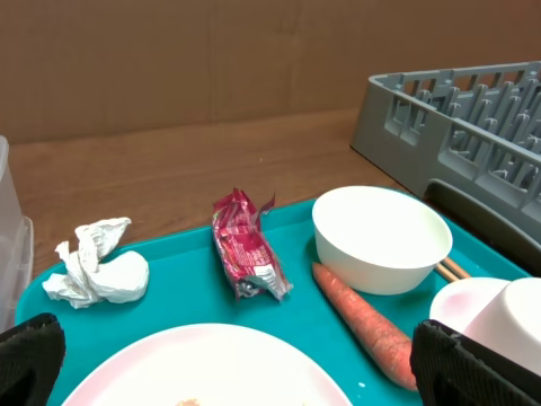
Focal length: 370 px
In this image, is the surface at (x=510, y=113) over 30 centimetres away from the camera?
yes

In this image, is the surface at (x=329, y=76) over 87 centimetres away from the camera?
no

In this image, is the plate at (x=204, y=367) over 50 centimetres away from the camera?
no

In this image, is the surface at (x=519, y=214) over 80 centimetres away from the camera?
no

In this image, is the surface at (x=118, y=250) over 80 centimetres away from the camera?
no

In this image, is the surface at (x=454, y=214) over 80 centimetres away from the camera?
no

